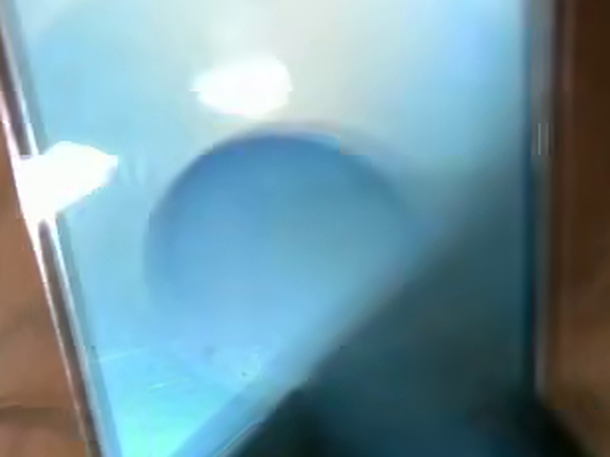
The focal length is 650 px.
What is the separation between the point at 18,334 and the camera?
335mm

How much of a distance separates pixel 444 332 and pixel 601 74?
15.6 cm

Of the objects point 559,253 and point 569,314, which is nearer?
point 559,253

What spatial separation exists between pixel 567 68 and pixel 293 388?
162 millimetres

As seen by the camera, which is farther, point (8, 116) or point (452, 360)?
point (8, 116)

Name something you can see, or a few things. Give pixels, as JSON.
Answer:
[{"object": "phone", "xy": [287, 195]}]

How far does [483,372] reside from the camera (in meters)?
0.087

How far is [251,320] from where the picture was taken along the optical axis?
0.283ft

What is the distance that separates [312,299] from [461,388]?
2.4cm

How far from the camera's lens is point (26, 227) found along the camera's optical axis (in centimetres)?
27.7

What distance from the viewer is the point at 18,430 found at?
0.409 m

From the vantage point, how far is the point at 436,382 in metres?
0.088

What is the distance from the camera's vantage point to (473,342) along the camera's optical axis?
3.39 inches

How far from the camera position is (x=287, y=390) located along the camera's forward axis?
8.8 centimetres

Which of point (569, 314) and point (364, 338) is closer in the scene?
point (364, 338)

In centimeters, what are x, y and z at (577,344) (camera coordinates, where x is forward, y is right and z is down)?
(31.6, 13.9, 6.0)

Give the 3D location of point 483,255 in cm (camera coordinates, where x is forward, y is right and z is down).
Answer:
(8.2, 2.3, 0.4)

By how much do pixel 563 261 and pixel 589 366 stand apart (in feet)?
0.302
